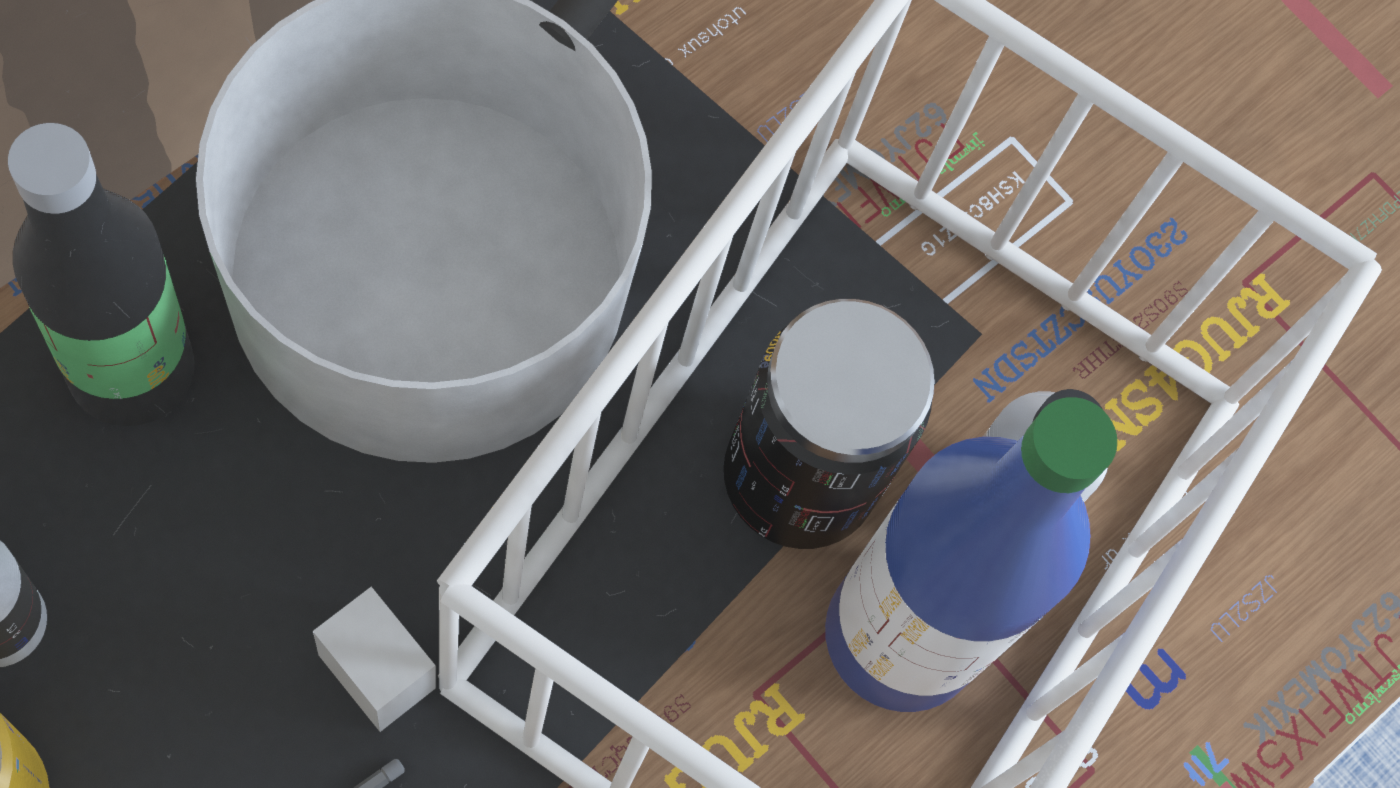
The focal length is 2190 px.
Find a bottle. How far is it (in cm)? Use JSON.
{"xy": [969, 559], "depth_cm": 83.7}
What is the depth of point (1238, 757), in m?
1.042
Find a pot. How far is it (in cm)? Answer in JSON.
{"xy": [425, 217], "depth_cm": 108.2}
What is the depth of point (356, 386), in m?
0.945
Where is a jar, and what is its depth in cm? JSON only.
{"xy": [828, 422], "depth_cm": 91.7}
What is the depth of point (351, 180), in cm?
108.4
